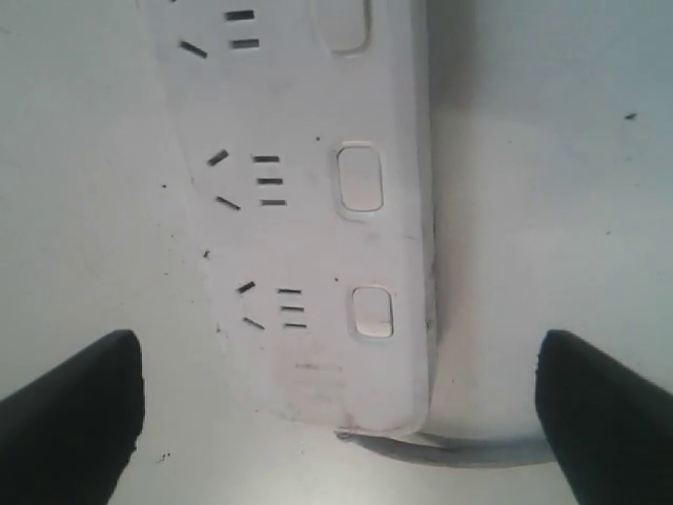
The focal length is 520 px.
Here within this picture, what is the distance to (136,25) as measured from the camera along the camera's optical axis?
165 millimetres

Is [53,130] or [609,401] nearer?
[609,401]

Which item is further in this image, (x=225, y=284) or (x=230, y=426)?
(x=230, y=426)

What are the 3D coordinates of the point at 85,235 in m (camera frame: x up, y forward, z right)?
(-0.002, 0.211, -0.101)

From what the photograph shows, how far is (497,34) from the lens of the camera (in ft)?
0.451

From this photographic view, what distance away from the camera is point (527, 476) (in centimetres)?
19.9

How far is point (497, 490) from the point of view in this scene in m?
0.207

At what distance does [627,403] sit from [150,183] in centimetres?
16.1

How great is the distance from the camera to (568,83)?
0.450 ft

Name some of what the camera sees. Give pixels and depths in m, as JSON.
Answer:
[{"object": "power strip", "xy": [305, 210], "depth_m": 0.140}]

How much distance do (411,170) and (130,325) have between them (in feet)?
0.511

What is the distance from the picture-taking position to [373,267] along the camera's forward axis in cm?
14.3

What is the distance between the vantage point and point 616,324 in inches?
6.39

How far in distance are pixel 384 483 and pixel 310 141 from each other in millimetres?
163

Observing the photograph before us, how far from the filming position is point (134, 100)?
177mm

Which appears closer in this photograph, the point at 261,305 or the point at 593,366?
the point at 593,366

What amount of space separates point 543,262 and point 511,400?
2.26 inches

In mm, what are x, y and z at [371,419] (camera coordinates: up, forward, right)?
(-61, 167, 12)
